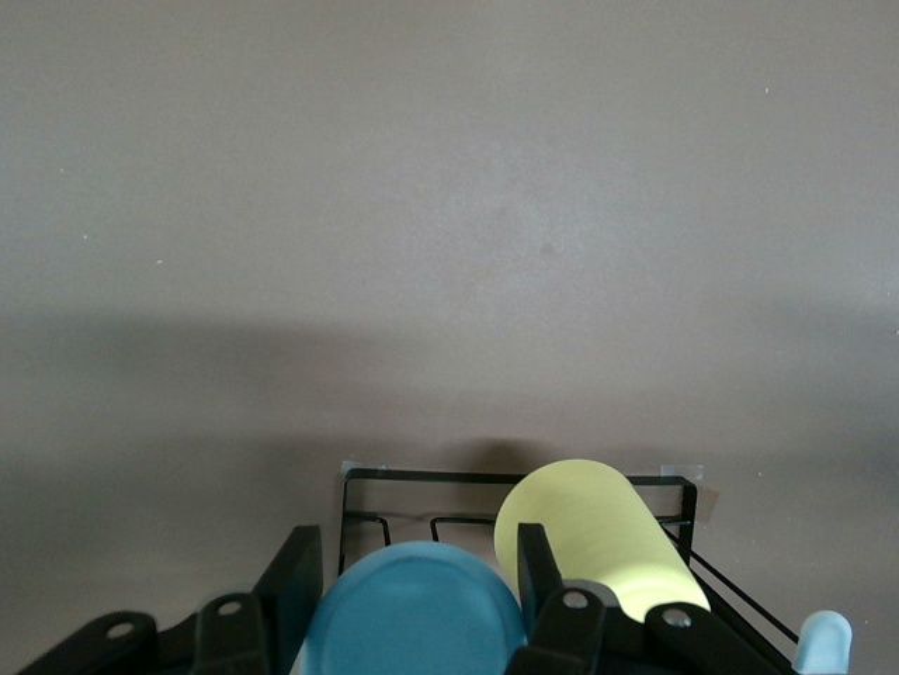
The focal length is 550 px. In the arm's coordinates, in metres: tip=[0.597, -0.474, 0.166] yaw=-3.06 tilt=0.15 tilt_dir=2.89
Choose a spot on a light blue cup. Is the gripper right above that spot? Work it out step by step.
Light blue cup: at (415, 612)
Where the gripper would land: (419, 549)
Gap right in the image: about -0.004 m
Gap up in the image: about 0.006 m, ignoring height (the point only appears below the landing spot because of the viewpoint)
Image right, in the arm's axes = (cos(yaw), sin(yaw)) = (cos(-3.06), sin(-3.06)) = (-0.997, -0.082)
Image up, in the arm's axes = (-sin(yaw), cos(yaw)) = (0.082, -0.997)
Move = gap right * image right + gap up * image up = -0.004 * (-0.997, -0.082) + 0.006 * (0.082, -0.997) = (0.004, -0.006) m
Target = tip + move = (0.597, -0.474) + (0.004, -0.006) = (0.601, -0.480) m
Length of the move = sqrt(0.004^2 + (-0.006)^2) = 0.007 m
Lined up (within 0.02 m)? 0.007 < 0.02, so yes
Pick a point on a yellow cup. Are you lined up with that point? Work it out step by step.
Yellow cup: at (597, 535)
Where the gripper would land: (419, 549)
Gap right in the image: about 0.073 m
Gap up in the image: about -0.021 m, ignoring height (the point only appears above the landing spot because of the viewpoint)
Image right, in the arm's axes = (cos(yaw), sin(yaw)) = (cos(-3.06), sin(-3.06)) = (-0.997, -0.082)
Image up, in the arm's axes = (-sin(yaw), cos(yaw)) = (0.082, -0.997)
Move = gap right * image right + gap up * image up = 0.073 * (-0.997, -0.082) + (-0.021) * (0.082, -0.997) = (-0.075, 0.015) m
Target = tip + move = (0.597, -0.474) + (-0.075, 0.015) = (0.522, -0.459) m
Length of the move = sqrt((-0.075)^2 + 0.015^2) = 0.076 m
Lined up (within 0.02 m)? 0.076 >= 0.02, so no
